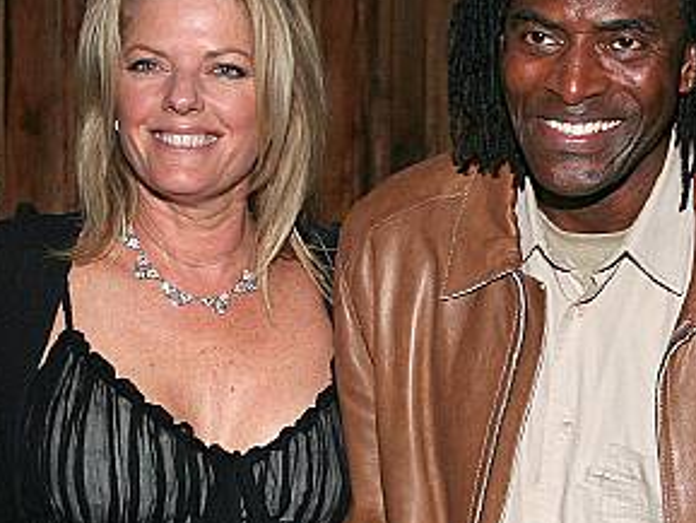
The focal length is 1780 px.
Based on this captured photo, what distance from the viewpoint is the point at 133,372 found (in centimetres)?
259

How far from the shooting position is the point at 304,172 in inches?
111

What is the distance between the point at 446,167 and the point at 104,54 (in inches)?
21.5

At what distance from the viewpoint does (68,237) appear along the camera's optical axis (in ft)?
9.00

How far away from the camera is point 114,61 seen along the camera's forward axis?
2714 mm

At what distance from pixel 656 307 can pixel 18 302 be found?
0.92 m

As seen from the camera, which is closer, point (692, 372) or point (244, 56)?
point (692, 372)

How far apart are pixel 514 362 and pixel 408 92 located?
2.65 m

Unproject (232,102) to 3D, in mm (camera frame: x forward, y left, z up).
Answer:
(2686, 170, 235)

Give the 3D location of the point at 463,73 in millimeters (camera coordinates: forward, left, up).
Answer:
(2633, -170, 275)

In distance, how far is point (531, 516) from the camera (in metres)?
2.34

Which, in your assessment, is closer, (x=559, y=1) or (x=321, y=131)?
(x=559, y=1)

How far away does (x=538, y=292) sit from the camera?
7.90ft

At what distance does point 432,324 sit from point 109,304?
501 mm

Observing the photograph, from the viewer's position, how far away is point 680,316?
2.32 m

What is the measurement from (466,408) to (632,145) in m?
0.42

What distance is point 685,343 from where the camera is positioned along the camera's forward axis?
229cm

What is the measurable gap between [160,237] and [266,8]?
15.0 inches

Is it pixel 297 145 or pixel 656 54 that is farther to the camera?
pixel 297 145

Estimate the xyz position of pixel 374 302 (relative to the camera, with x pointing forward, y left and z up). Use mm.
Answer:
(2524, -38, -58)

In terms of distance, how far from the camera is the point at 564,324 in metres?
2.40
